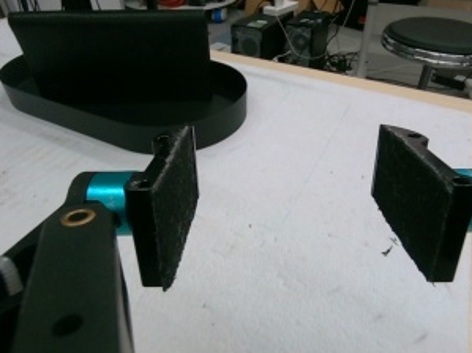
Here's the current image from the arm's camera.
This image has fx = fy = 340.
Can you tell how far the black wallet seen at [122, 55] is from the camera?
34.7cm
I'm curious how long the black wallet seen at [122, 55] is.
18.6cm
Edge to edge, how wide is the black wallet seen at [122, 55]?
9.5cm
